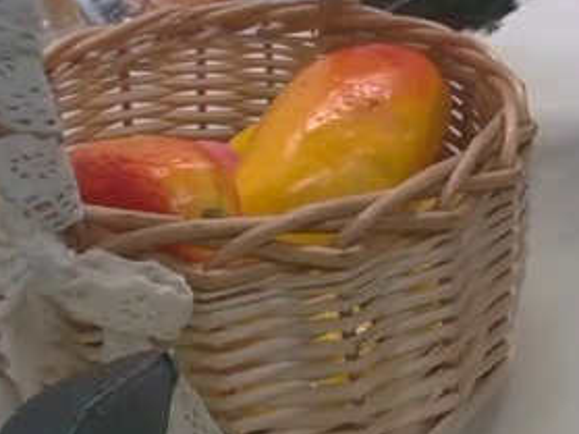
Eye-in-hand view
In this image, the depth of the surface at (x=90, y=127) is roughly 13.3 inches.
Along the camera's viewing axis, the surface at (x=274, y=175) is 10.7 inches out.
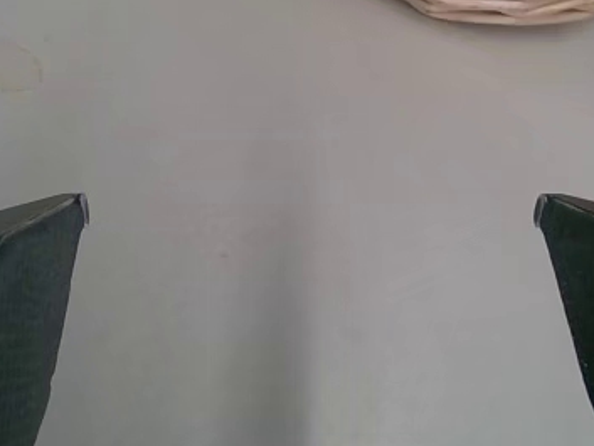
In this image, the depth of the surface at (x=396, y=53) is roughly 9.8 inches.
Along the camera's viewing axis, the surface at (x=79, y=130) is 7.6 inches out.
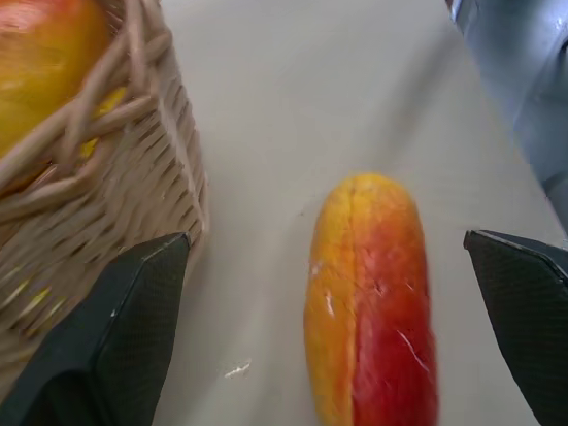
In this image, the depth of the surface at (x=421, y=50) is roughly 11.9 inches.
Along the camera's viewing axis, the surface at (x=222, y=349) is 6.7 inches out.
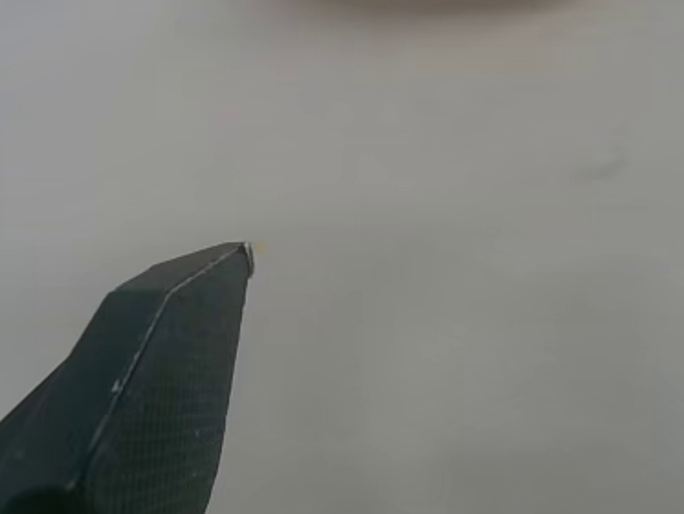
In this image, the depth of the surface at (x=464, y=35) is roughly 7.7 inches.
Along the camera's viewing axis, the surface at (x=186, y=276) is 3.3 inches out.
